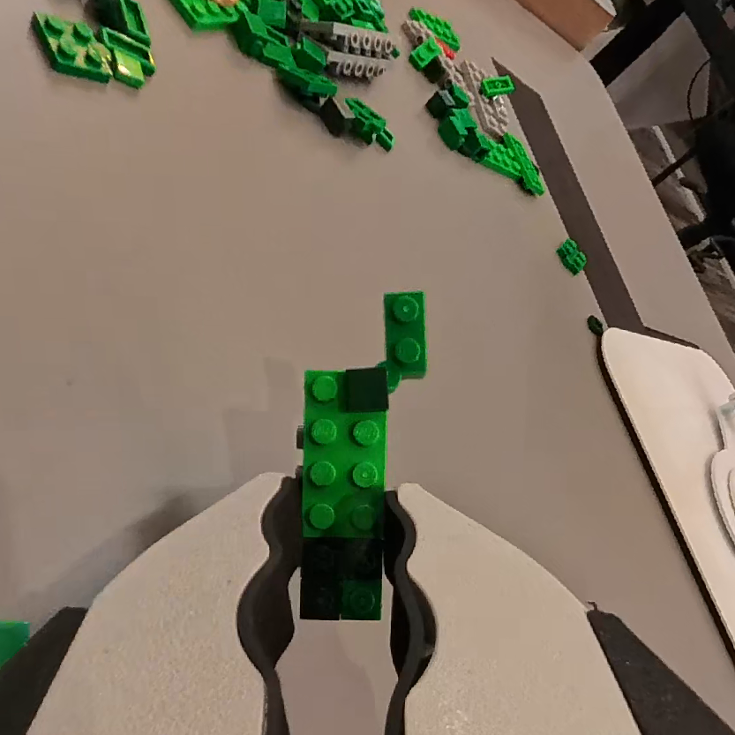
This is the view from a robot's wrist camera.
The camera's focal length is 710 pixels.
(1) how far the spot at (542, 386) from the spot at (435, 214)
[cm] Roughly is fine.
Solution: 8 cm
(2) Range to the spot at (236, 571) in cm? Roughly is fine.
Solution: 10 cm
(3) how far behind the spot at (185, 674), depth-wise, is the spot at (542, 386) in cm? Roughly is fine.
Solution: 22 cm
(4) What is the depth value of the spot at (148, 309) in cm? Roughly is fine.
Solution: 18 cm
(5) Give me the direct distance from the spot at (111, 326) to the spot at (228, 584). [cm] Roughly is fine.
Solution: 10 cm
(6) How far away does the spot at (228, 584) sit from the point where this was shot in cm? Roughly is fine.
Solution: 9 cm
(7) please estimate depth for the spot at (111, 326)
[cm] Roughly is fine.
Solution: 17 cm
